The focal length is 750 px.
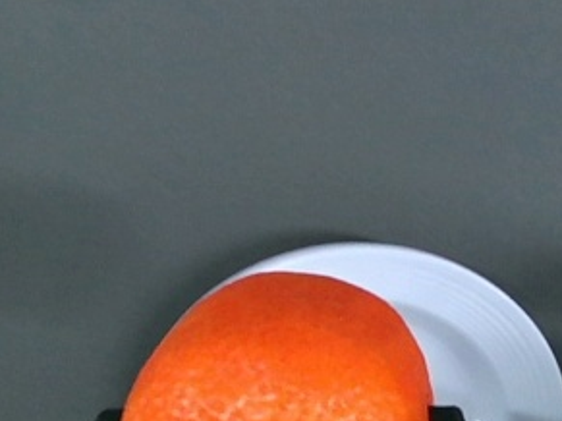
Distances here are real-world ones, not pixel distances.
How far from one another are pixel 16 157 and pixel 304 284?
0.264m

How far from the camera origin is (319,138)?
14.98 inches

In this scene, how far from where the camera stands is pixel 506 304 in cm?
37.7

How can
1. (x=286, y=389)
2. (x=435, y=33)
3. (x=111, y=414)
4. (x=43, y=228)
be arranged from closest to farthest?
1. (x=286, y=389)
2. (x=111, y=414)
3. (x=435, y=33)
4. (x=43, y=228)

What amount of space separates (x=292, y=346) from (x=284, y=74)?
0.249 metres

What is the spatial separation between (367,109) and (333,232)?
0.068m

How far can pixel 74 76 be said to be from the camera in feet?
1.222

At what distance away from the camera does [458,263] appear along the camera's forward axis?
1.310ft

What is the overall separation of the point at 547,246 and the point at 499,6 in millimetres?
130

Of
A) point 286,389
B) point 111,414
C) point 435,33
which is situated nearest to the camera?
point 286,389

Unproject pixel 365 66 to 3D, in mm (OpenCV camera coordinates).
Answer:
(43, -72, 369)

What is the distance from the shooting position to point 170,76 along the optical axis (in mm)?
372

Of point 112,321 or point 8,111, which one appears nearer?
point 8,111

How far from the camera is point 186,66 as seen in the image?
0.371m

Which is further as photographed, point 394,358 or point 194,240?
point 194,240

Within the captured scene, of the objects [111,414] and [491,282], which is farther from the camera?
[491,282]

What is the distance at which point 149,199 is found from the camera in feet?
1.284

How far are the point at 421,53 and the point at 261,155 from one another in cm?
9.6

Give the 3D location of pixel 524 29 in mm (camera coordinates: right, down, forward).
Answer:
(121, -90, 362)

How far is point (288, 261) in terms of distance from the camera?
382mm

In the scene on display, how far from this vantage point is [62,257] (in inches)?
15.80

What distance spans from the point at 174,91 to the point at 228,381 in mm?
259

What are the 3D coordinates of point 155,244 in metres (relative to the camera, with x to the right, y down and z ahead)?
(-0.065, 0.018, 0.399)
